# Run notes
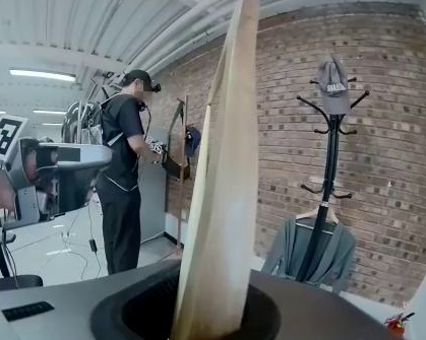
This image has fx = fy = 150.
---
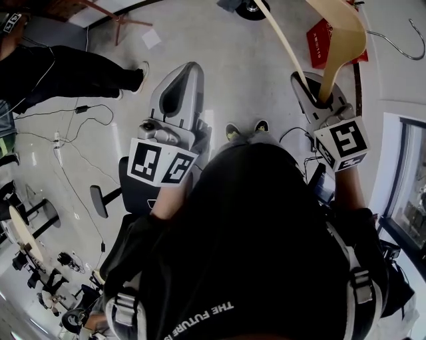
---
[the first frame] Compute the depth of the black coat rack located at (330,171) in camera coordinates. 0.698 m
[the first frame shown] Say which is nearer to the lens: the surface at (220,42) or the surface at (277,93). the surface at (277,93)
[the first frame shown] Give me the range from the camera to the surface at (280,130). 1.139 m
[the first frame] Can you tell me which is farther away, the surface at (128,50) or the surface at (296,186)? the surface at (128,50)
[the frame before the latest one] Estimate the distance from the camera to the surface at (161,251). 1.600 m
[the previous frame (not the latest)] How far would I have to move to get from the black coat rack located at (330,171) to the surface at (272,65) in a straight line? 0.969 m
